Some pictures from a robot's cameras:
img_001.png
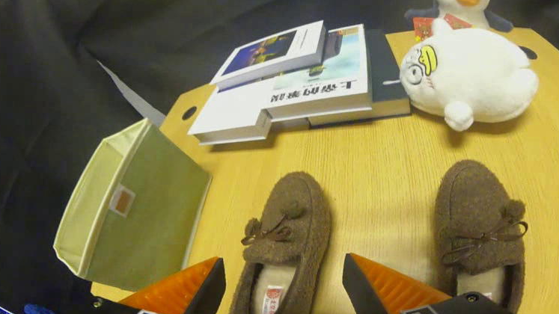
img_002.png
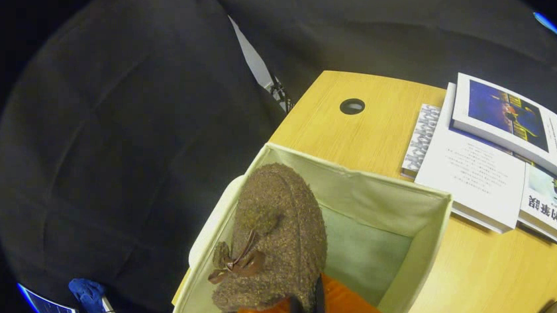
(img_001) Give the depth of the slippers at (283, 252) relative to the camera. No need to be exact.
~217 millimeters
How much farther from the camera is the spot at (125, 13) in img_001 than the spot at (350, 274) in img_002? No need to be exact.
313 millimeters
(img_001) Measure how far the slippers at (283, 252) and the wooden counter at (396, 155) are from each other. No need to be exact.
~196 millimeters
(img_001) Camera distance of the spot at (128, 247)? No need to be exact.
~254 millimeters
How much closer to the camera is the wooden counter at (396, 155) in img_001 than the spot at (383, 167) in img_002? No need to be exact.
46 millimeters
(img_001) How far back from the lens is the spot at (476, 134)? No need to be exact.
~246 millimeters
